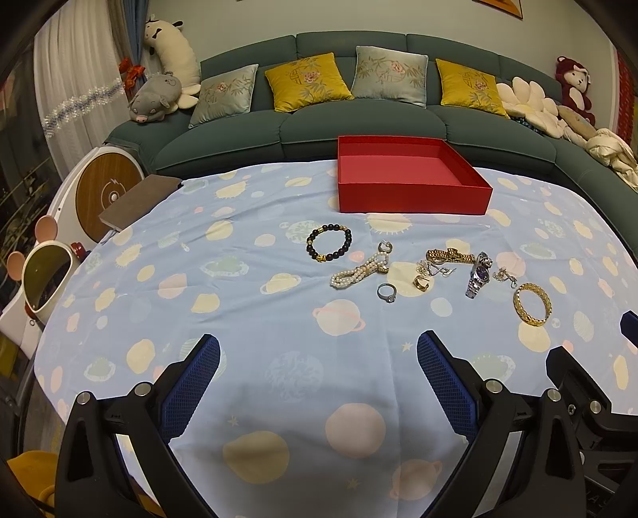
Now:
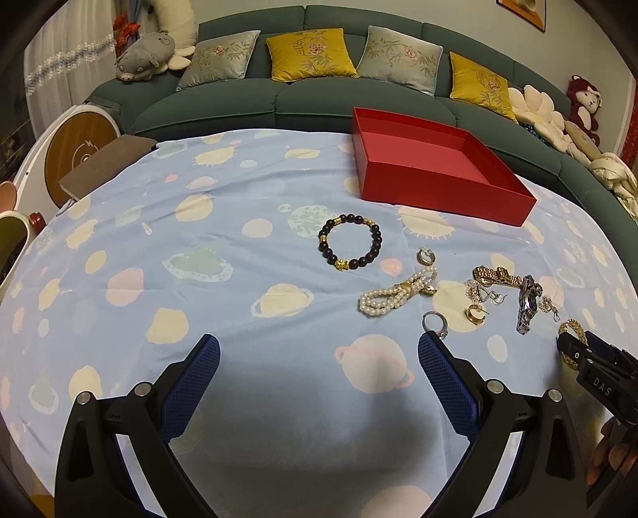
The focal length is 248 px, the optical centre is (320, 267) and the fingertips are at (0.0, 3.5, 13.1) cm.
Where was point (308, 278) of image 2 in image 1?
[298, 268]
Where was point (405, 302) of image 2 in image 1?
[363, 278]
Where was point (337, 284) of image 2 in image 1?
[318, 270]
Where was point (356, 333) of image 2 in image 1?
[327, 299]
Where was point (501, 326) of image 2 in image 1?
[448, 292]
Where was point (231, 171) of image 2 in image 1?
[244, 201]
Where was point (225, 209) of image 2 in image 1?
[242, 229]
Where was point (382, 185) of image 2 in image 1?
[354, 200]
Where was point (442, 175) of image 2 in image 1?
[404, 184]
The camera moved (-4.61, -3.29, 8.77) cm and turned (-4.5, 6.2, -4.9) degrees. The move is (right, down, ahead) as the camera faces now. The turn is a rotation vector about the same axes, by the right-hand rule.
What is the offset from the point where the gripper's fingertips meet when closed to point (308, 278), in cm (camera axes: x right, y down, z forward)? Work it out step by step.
Same point in image 1: (298, 268)
Lens distortion: small
Without the rotation = (298, 268) rotated by (4.5, -6.2, 4.9) degrees = (271, 245)
Parallax in x = 271 - 308 = -37 px
Pixels from centre = 271 - 320 = -49 px
Depth = (focal length * move right - pixels from centre * move ahead) / parallax = (248 * (-4.61) - (-49) * 8.77) / (-37) = (-1143.28 - (-429.73)) / (-37) = -713.55 / (-37) = 19.3 cm
Right of the camera = (x - centre x) * depth / focal length = (308 - 320) * 19.3 / 248 = -0.9 cm
Down from the camera = (y - centre y) * depth / focal length = (278 - 267) * 19.3 / 248 = 0.9 cm
Offset = (right, down, depth) - fingertips = (-0.9, 0.9, 19.3) - (0.0, 3.5, 13.1) = (-0.9, -2.6, 6.2) cm
Between the fingers? no
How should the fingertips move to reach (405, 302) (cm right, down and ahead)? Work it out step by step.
Same point in image 1: (363, 278)
Lens distortion: small
Without the rotation = (363, 278) rotated by (4.5, -6.2, 4.9) degrees = (336, 261)
Parallax in x = 336 - 405 = -69 px
Pixels from centre = 336 - 320 = 16 px
Depth = (focal length * move right - pixels from centre * move ahead) / parallax = (248 * (-4.61) - 16 * 8.77) / (-69) = (-1143.28 - 140.32) / (-69) = -1283.6 / (-69) = 18.6 cm
Right of the camera ~ 6.7 cm
Down from the camera ~ 2.7 cm
Offset = (right, down, depth) - fingertips = (6.7, 2.7, 18.6) - (0.0, 3.5, 13.1) = (6.7, -0.8, 5.5) cm
Between the fingers? no
